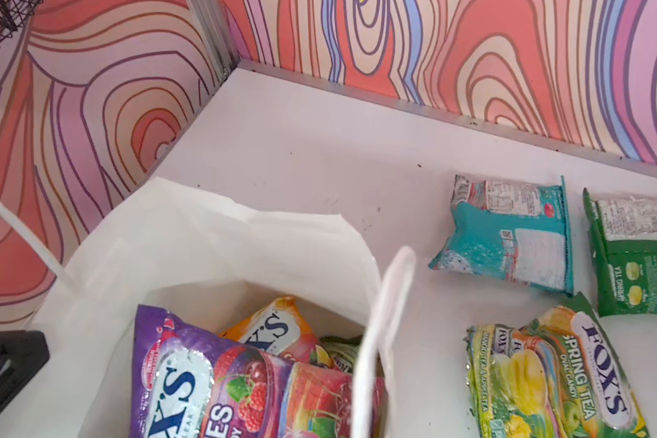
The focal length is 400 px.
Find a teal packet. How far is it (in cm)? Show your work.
Location: (507, 240)
Opposite edges: (452, 215), (570, 236)
Size in pixels = sqrt((570 - 452)**2 + (236 - 215)**2) = 120 px
Real size ~ 12.9 cm
Distance from the camera = focal length * real size / size in pixels = 400 * 12.9 / 120 = 43.0 cm
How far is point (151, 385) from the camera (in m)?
0.222
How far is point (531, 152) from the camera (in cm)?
53.2
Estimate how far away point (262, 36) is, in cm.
66.7
